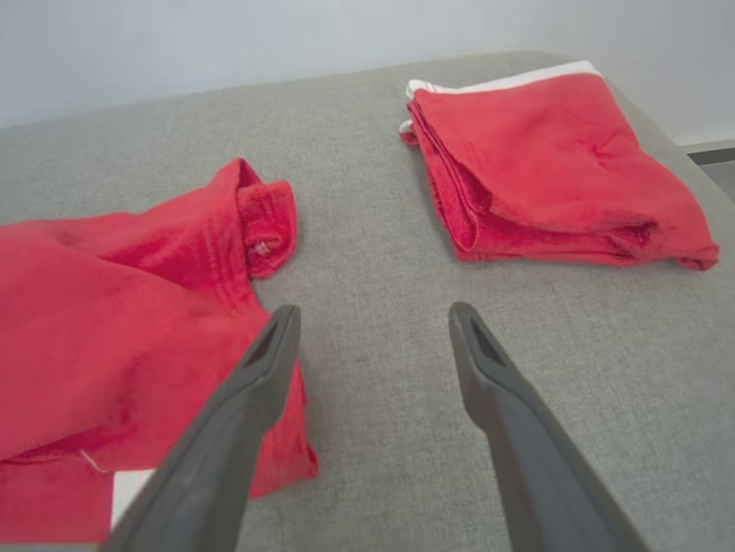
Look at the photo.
Is it the case that the spot at x=50, y=85 is closer to the camera than the spot at x=305, y=181?
no

What's the camera depth reading for the spot at x=355, y=402?
17.0cm

What's the distance from my viewpoint to the spot at x=51, y=242?
17.2cm

Next: the spot at x=694, y=293 or the spot at x=109, y=279, which is closer to the camera?
the spot at x=109, y=279

Depth to the spot at x=318, y=452, please.
15.9cm

Can you measure the spot at x=109, y=279 to the spot at x=694, y=293?
29.9cm

How far apart are the spot at x=318, y=452 and the spot at x=50, y=85 in real space, point to point?
56.0cm

